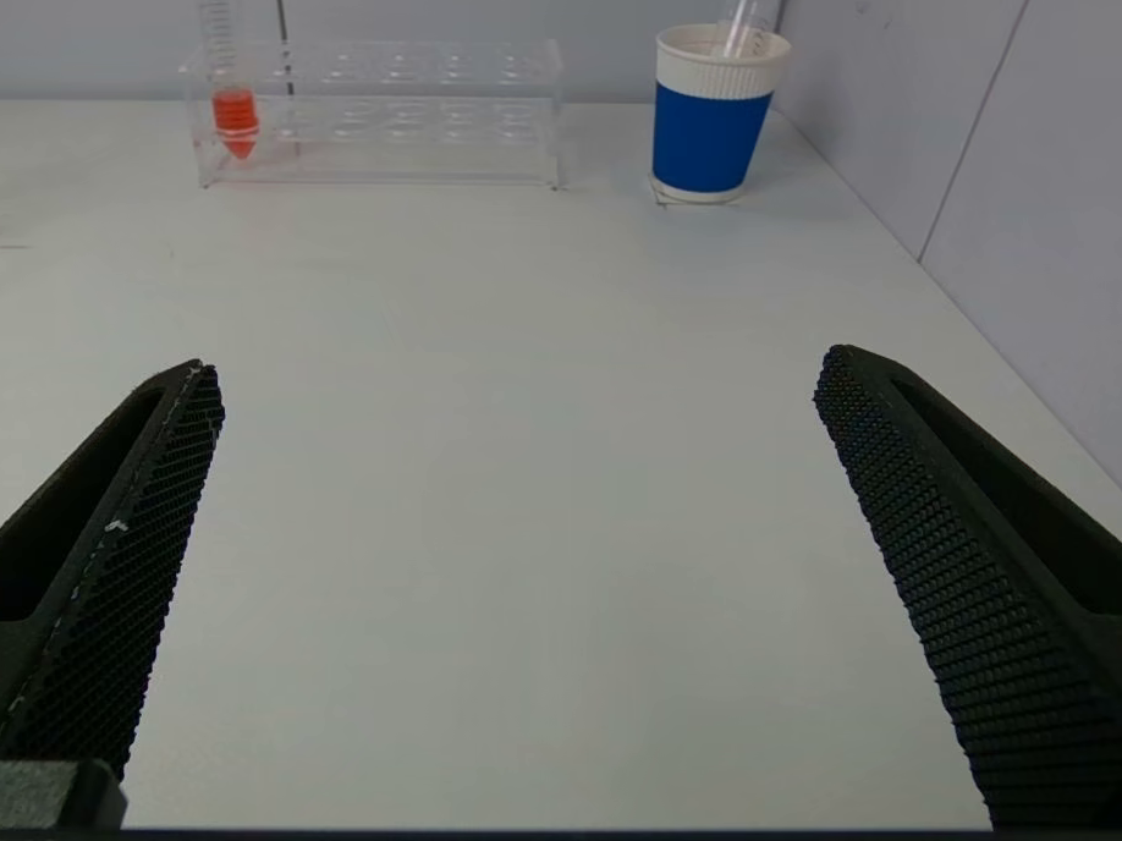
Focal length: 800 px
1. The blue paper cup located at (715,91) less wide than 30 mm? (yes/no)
No
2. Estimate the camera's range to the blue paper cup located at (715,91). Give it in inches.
Roughly 17.8 in.
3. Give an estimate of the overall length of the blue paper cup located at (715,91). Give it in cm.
That's around 11.1 cm.
